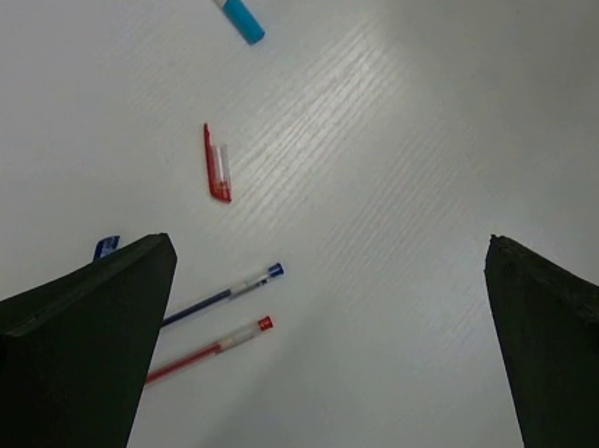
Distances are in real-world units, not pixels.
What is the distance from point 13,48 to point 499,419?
0.385 metres

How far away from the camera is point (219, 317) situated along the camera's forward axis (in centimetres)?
34.2

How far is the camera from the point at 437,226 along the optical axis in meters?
0.364

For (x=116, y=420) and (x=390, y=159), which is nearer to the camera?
(x=116, y=420)

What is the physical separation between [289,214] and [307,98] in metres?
0.077

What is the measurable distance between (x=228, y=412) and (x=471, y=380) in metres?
0.158

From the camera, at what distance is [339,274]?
13.93 inches

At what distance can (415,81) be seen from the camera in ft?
1.206

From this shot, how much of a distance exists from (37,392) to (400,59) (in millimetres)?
327

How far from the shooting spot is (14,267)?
328 millimetres

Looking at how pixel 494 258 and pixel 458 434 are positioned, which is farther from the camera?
pixel 458 434

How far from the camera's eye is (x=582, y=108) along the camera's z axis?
0.385 m

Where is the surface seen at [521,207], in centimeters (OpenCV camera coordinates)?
(15.6, -1.2, 37.4)

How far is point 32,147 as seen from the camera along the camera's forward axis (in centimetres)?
33.2

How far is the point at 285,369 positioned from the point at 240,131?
0.494 feet

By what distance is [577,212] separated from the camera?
0.380 meters

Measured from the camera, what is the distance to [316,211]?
1.161ft

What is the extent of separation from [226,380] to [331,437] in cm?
7.4

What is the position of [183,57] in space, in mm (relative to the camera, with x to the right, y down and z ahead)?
(-73, -105, 347)

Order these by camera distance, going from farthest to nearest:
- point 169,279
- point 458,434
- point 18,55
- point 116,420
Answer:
point 458,434 → point 18,55 → point 169,279 → point 116,420

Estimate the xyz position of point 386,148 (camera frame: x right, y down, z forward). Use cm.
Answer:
(5.8, -5.1, 36.2)

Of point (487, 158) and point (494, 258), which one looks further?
point (487, 158)

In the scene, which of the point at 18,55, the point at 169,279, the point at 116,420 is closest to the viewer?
the point at 116,420
